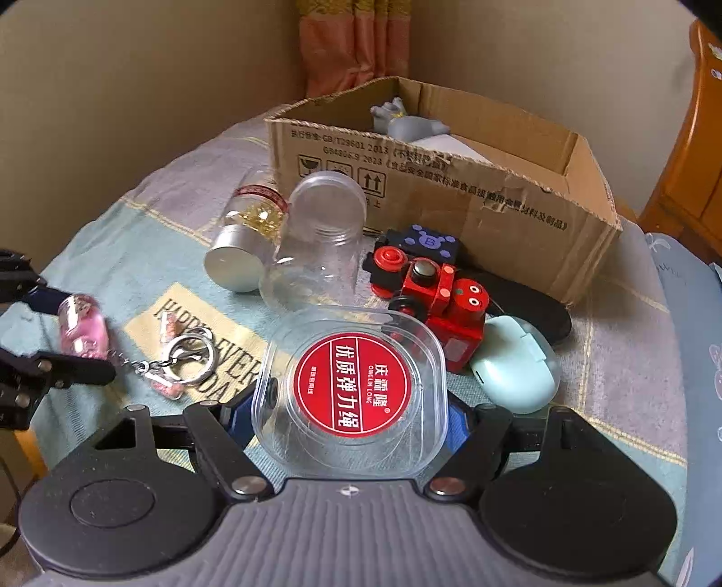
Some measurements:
Relative to the camera, the grey toy located at (402, 123) sits at a depth of 10.5 inches.
As for the silver lid located at (245, 244) and the red toy train located at (432, 294), the farther away is the silver lid.
Of the mint green case located at (514, 366) and the dark blue bear block located at (428, 241), the one sitting further away is the dark blue bear block.
Depth-wise, the open cardboard box located at (452, 180) exceeds the red round label located at (353, 390) by 2.8 inches.
Along the camera's viewing axis, the surface at (539, 181) is 12.6 inches out.
In camera coordinates, the surface at (375, 190) has a depth of 8.6 inches.
Between the surface at (588, 75) and the surface at (186, 267), the more distant from the lens is the surface at (588, 75).
Taking depth into account, the open cardboard box located at (452, 180) and the red round label located at (353, 390) are 5.5 inches apart.
